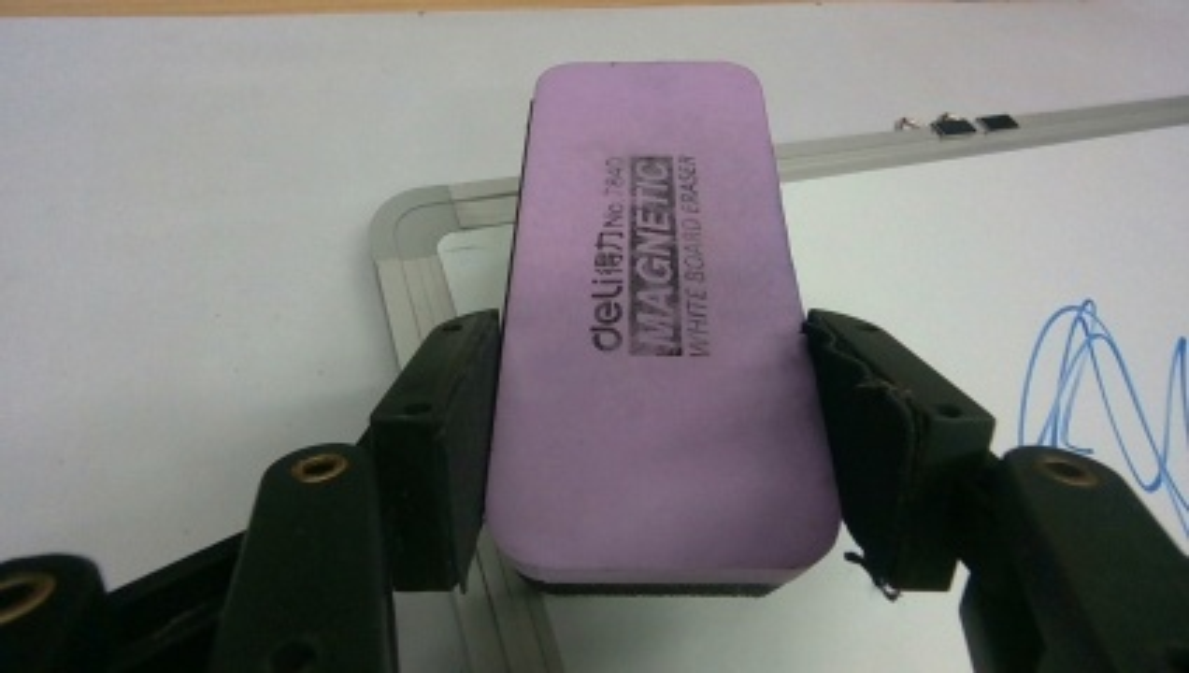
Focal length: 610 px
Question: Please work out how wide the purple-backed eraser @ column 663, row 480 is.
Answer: 4.4 cm.

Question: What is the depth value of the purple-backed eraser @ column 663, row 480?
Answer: 8.0 cm.

